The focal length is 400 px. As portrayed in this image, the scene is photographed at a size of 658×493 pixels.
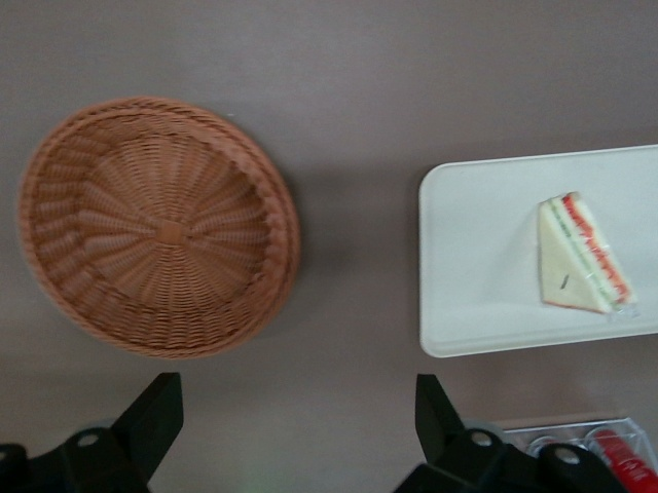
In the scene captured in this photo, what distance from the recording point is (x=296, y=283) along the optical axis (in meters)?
0.51

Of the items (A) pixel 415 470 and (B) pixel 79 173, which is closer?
(A) pixel 415 470

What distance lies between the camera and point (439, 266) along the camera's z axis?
0.51m

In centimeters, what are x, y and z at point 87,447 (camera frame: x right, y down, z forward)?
(-6.2, 4.9, 10.0)

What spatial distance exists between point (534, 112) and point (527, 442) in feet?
1.63

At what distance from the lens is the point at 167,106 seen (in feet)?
1.24

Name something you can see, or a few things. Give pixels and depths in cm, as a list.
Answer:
- tray (473, 267): 51.5 cm
- sandwich (583, 256): 45.1 cm

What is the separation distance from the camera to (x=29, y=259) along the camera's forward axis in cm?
42.4

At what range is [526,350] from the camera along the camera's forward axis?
1.862ft

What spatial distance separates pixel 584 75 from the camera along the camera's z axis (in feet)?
1.47

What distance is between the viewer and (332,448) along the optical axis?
60.4cm

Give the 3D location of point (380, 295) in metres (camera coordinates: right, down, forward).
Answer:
(0.064, 0.057, 0.523)

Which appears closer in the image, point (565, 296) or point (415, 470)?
point (415, 470)

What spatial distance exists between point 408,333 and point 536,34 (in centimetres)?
38.4

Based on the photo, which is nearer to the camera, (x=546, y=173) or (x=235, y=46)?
(x=235, y=46)

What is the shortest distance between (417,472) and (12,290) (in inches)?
22.77

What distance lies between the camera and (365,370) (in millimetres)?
561

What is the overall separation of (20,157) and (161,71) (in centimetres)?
18.8
